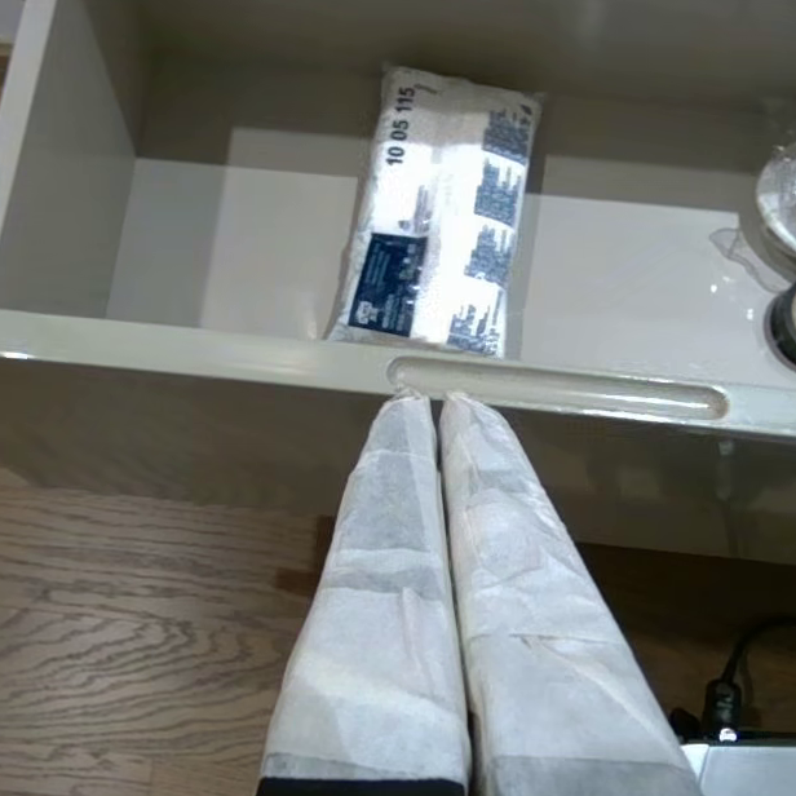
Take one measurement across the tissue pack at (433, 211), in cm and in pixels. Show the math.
Physical size ~ 10.2 cm
Opposite edges: (360, 201), (521, 225)
Apparent size = sqrt((521 - 360)**2 + (225 - 201)**2) = 163 px
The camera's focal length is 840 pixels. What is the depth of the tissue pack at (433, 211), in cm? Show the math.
Depth = focal length * physical size / apparent size = 840 * 10.2 / 163 = 52.6 cm
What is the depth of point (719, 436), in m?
0.307
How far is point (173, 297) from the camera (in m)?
0.543
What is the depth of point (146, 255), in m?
0.551
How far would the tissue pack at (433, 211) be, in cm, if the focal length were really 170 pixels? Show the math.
Depth = focal length * physical size / apparent size = 170 * 10.2 / 163 = 10.6 cm
